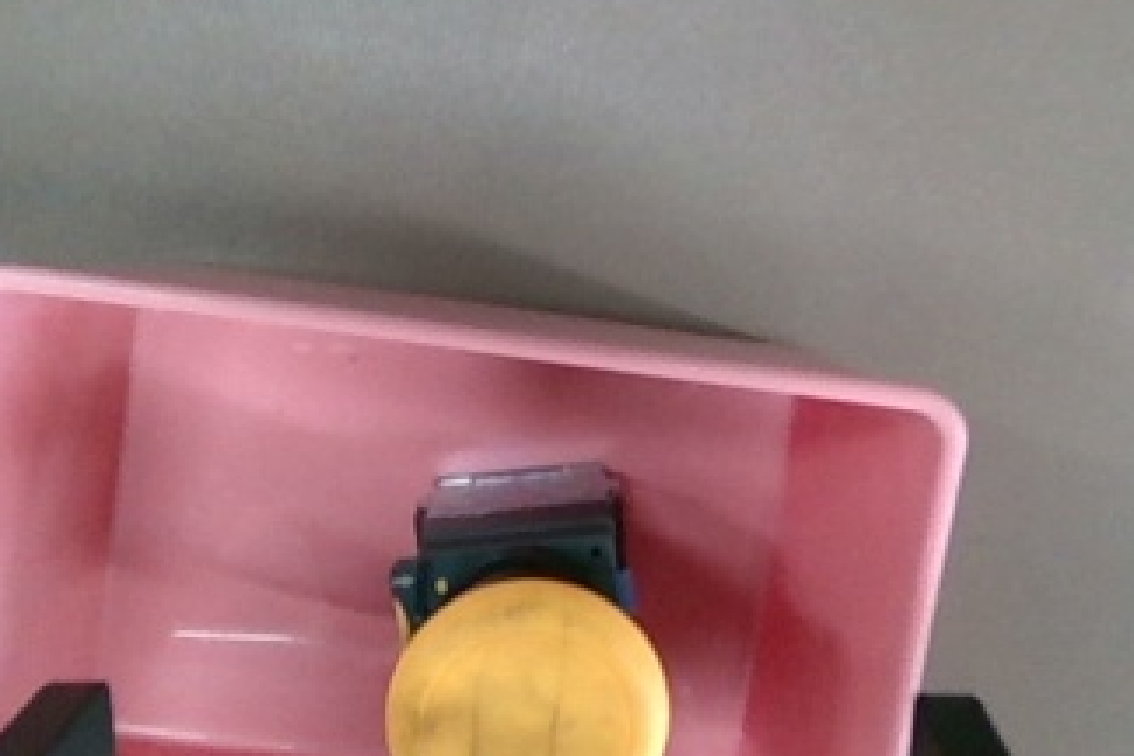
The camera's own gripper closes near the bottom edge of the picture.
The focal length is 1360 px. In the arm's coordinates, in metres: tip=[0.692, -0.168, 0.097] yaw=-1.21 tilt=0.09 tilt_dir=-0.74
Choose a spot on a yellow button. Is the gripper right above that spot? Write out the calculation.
Yellow button: at (530, 684)
Going straight down, the gripper lands at: (521, 665)
Error right in the image ≈ 0.001 m
Error up in the image ≈ -0.003 m
Image right, in the arm's axes = (cos(yaw), sin(yaw)) = (cos(-1.21), sin(-1.21)) = (0.353, -0.936)
Image up, in the arm's axes = (-sin(yaw), cos(yaw)) = (0.936, 0.353)
Move = error right × image right + error up × image up = 0.001 × (0.353, -0.936) + (-0.003) × (0.936, 0.353) = (-0.002, -0.002) m
Target = tip + move = (0.692, -0.168) + (-0.002, -0.002) = (0.690, -0.170) m
Distance to move = √((-0.002)² + (-0.002)²) = 0.003 m
Lined up (within 0.02 m)? 0.003 < 0.02, so yes
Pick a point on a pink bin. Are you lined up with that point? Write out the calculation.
Pink bin: at (180, 470)
Going straight down, the gripper lands at: (521, 665)
Error right in the image ≈ -0.062 m
Error up in the image ≈ 0.009 m
Image right, in the arm's axes = (cos(yaw), sin(yaw)) = (cos(-1.21), sin(-1.21)) = (0.353, -0.936)
Image up, in the arm's axes = (-sin(yaw), cos(yaw)) = (0.936, 0.353)
Move = error right × image right + error up × image up = -0.062 × (0.353, -0.936) + 0.009 × (0.936, 0.353) = (-0.013, 0.061) m
Target = tip + move = (0.692, -0.168) + (-0.013, 0.061) = (0.679, -0.107) m
Distance to move = √((-0.013)² + 0.061²) = 0.062 m
Lined up (within 0.02 m)? 0.062 ≥ 0.02, so no
